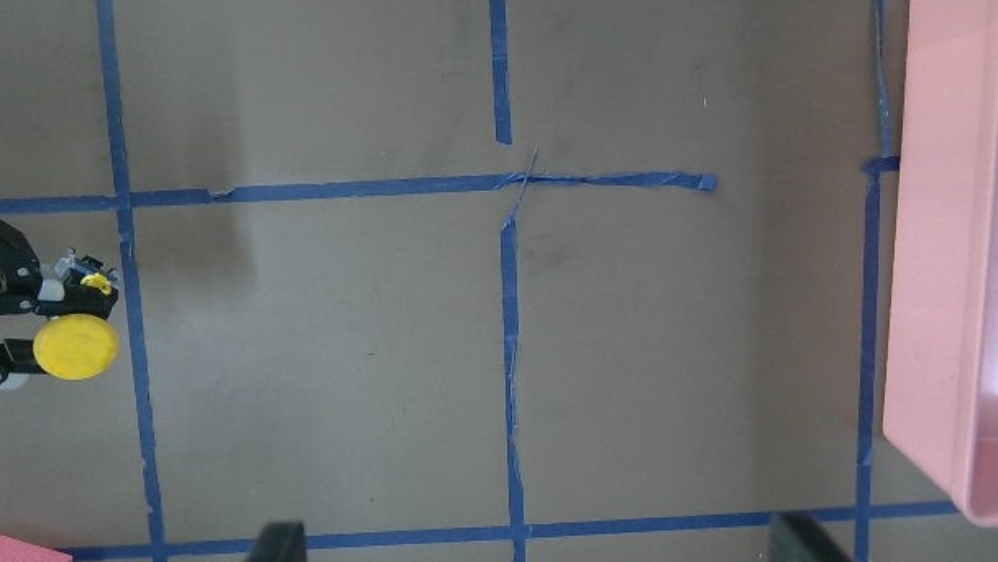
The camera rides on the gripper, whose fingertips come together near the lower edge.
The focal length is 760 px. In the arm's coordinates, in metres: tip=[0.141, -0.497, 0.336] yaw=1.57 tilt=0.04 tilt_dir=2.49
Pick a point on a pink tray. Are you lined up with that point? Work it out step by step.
Pink tray: pixel (941, 388)
Spot straight below the gripper: (486, 312)
Error right in the image ≈ 0.260 m
Error up in the image ≈ -0.042 m
Image right, in the arm's axes = (cos(yaw), sin(yaw)) = (cos(1.57), sin(1.57)) = (0.001, 1.000)
Image up, in the arm's axes = (-sin(yaw), cos(yaw)) = (-1.000, 0.001)
Move = error right · image right + error up · image up = 0.260 · (0.001, 1.000) + (-0.042) · (-1.000, 0.001) = (0.042, 0.260) m
Target = tip + move = (0.141, -0.497) + (0.042, 0.260) = (0.183, -0.237) m
Distance to move = √(0.042² + 0.260²) = 0.263 m
Lined up (within 0.02 m)? 0.263 ≥ 0.02, so no
